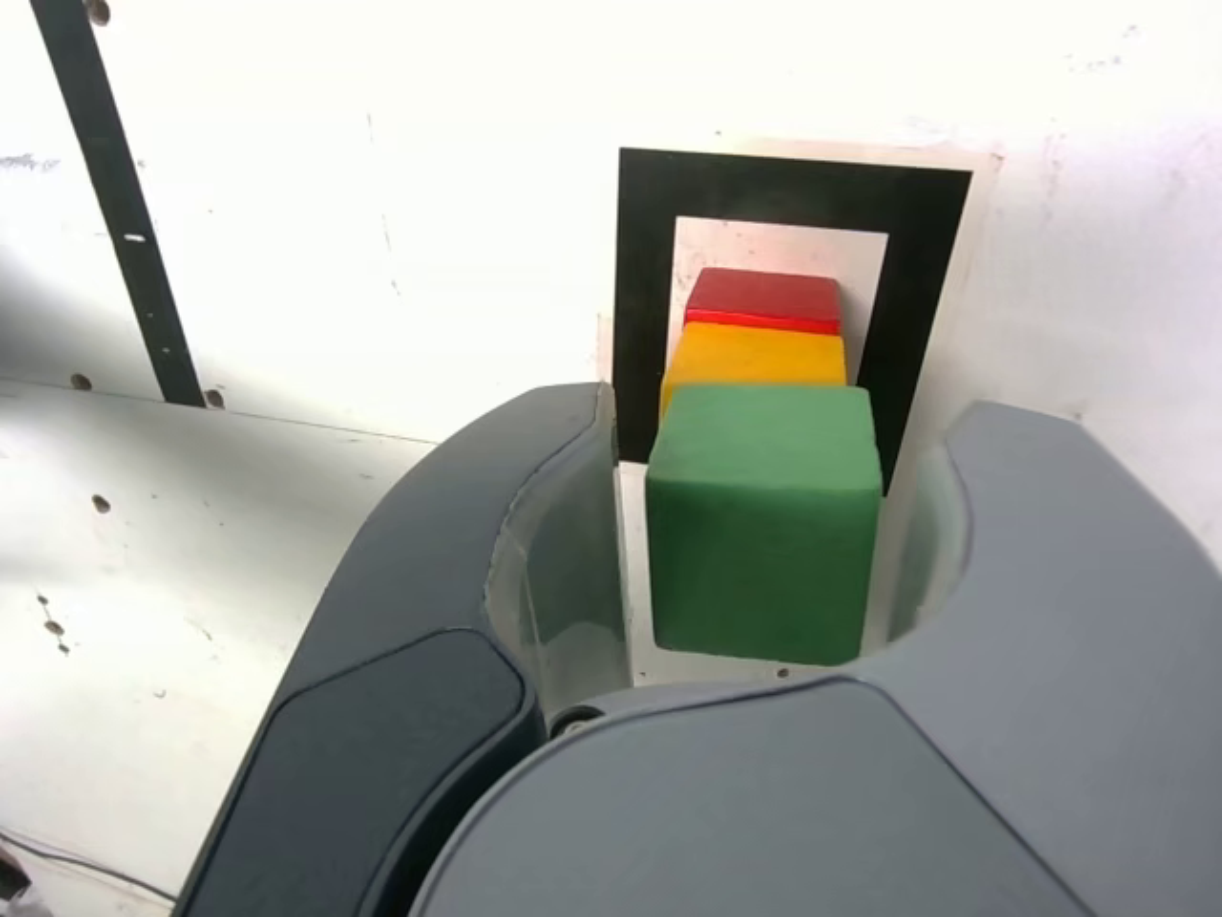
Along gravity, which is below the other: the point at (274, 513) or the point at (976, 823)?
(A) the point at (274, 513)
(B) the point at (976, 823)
A
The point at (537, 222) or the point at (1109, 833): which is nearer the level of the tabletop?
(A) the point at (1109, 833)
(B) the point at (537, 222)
B
